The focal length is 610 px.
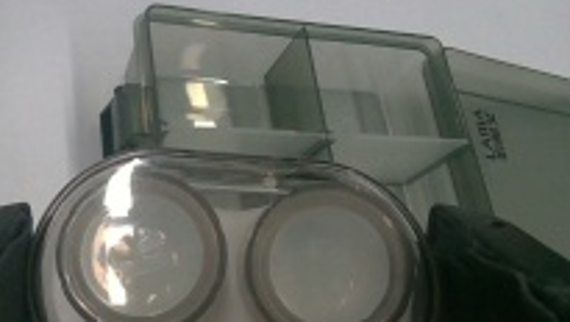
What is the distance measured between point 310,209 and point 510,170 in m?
0.23

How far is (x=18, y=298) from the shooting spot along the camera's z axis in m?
0.08

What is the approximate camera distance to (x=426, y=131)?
276 millimetres

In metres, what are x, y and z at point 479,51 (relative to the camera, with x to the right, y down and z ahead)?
(0.100, -0.057, 0.347)

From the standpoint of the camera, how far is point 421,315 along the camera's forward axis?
91 mm

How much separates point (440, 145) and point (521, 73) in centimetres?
9.6

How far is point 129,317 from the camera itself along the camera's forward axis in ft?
0.27

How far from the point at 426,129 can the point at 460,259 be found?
0.19 m

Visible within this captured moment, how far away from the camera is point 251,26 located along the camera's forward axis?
23.2 centimetres

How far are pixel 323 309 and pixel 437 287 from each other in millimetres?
18

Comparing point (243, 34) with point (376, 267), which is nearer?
point (376, 267)

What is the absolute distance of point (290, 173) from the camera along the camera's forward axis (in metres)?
0.09

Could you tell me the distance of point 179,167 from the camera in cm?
9.0

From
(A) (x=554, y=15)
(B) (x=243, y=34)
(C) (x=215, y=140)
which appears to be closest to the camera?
(C) (x=215, y=140)

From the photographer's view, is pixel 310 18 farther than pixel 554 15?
No

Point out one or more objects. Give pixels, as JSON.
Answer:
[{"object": "clear oval case", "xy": [229, 278]}]

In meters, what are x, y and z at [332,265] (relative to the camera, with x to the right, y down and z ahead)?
(0.007, 0.015, 0.089)

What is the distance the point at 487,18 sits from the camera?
363 mm
